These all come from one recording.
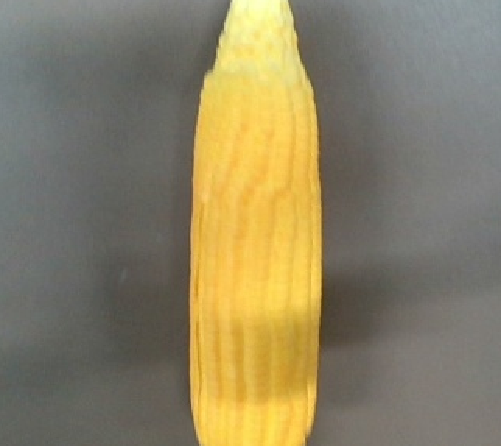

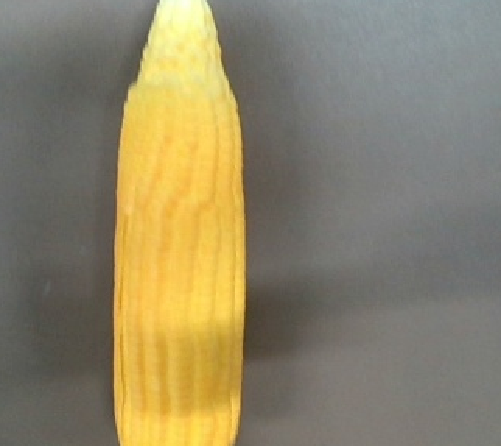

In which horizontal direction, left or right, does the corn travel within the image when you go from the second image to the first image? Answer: Right
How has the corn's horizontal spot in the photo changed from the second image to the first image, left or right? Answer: Right
